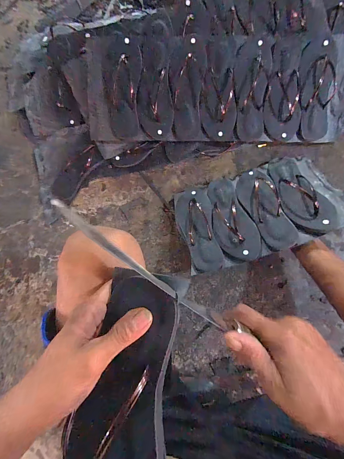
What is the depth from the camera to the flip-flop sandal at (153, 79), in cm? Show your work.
Opposite edges: (155, 19), (155, 140)
Actual span across the view ≈ 34.5 cm
Span in pixels = 140 - 19 = 121 px
Focal length ≈ 230 px
Depth = focal length × actual span / span in pixels = 230 × 34.5 / 121 = 65.6 cm
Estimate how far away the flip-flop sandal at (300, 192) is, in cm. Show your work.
Opposite edges: (286, 157), (323, 235)
Actual span across the view ≈ 21.9 cm
Span in pixels = √((323 - 286)² + (235 - 157)²) = 86 px
Depth = focal length × actual span / span in pixels = 230 × 21.9 / 86 = 58.6 cm
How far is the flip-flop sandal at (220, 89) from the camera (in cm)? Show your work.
Opposite edges: (217, 37), (217, 141)
Actual span across the view ≈ 29.0 cm
Span in pixels = 141 - 37 = 104 px
Depth = focal length × actual span / span in pixels = 230 × 29.0 / 104 = 64.1 cm
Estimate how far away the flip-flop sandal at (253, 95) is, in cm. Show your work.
Opposite edges: (251, 36), (251, 141)
Actual span across the view ≈ 29.1 cm
Span in pixels = 141 - 36 = 105 px
Depth = focal length × actual span / span in pixels = 230 × 29.1 / 105 = 63.7 cm
